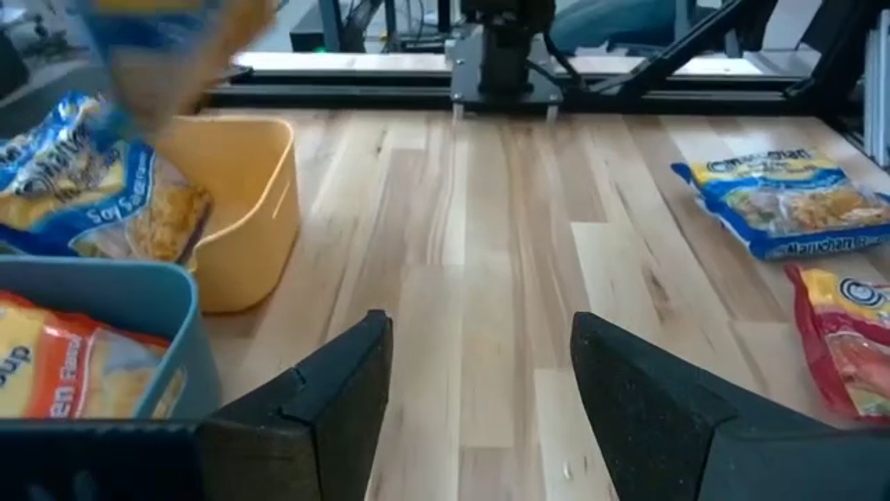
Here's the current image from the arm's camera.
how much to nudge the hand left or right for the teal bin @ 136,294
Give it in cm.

17.6 cm left

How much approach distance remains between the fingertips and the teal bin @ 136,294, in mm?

~119 mm

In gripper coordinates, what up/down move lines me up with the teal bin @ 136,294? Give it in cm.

4.6 cm down

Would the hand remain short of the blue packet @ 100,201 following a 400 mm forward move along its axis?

No

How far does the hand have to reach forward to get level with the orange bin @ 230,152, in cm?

~26.0 cm

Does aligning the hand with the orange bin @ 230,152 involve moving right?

No

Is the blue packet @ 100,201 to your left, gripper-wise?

Yes

